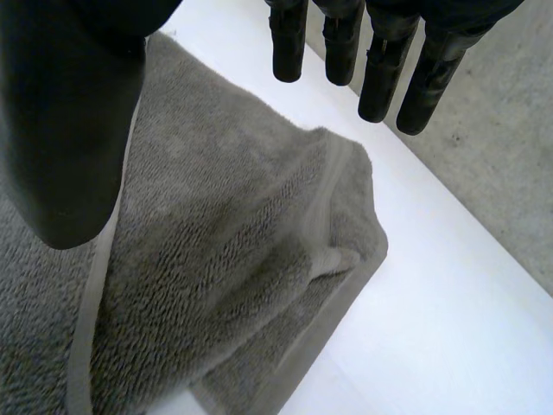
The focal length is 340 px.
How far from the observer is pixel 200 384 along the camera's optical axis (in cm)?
18.5

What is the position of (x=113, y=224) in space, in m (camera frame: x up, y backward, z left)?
(-0.012, -0.208, 0.098)

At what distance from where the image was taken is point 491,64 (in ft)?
1.93

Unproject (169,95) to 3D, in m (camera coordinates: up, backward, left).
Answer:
(0.104, -0.324, 0.099)

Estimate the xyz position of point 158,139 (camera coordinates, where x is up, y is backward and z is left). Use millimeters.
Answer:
(54, -282, 95)

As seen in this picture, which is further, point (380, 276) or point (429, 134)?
point (429, 134)

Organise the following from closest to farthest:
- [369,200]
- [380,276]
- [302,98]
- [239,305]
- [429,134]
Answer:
[239,305]
[380,276]
[369,200]
[302,98]
[429,134]

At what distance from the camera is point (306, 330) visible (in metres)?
0.24

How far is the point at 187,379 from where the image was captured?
179 mm

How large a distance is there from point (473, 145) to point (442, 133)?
0.06 m

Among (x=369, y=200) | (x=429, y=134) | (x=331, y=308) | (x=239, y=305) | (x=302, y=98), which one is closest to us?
(x=239, y=305)

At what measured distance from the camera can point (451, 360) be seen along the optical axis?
0.32m

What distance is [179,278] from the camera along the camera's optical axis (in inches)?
8.21

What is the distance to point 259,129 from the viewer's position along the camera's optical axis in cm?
36.9

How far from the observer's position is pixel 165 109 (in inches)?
12.19

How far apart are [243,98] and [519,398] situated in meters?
0.44

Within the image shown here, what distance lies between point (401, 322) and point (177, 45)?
14.84 inches

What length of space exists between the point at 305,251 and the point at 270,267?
0.04 metres

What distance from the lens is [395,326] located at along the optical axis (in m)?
0.31

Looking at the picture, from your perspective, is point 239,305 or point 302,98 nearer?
point 239,305

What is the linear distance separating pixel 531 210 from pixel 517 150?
112 mm

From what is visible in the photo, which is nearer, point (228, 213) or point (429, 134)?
point (228, 213)

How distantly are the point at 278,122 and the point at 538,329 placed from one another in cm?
47.9
